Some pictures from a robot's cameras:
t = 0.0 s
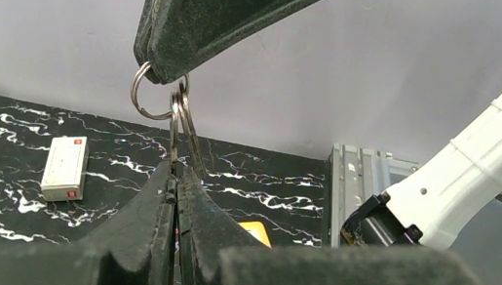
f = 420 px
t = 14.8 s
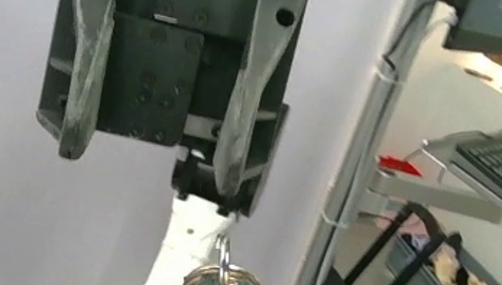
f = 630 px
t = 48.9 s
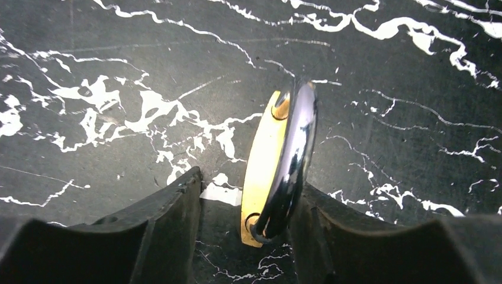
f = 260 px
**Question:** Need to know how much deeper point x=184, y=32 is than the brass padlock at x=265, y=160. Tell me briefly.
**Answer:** Around 0.068 meters, I think.

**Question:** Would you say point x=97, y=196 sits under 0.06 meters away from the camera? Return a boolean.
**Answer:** false

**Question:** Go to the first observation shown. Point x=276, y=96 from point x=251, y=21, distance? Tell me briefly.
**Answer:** Somewhere around 0.588 meters.

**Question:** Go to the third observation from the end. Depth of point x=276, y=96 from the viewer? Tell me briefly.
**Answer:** Roughly 0.718 meters from the viewpoint.

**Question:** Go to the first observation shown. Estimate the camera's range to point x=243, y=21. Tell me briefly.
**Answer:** 0.132 meters.

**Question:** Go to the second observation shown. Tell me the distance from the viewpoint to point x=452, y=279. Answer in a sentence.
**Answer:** Its depth is about 2.851 meters.

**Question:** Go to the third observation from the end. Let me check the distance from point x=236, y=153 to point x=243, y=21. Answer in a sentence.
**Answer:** The distance is about 0.599 meters.

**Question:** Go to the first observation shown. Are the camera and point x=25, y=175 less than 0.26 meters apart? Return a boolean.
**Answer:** false

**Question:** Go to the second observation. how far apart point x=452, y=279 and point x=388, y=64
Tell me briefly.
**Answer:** Roughly 2.321 meters.

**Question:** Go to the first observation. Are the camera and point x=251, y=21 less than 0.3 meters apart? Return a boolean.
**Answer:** true

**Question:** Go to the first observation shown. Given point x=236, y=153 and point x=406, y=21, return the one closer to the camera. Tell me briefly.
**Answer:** point x=406, y=21

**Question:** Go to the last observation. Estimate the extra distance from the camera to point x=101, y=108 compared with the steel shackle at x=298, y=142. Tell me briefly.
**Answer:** Roughly 0.091 meters.

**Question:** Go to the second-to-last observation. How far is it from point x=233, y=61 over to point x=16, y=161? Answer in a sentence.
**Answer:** I'd say 0.582 meters.

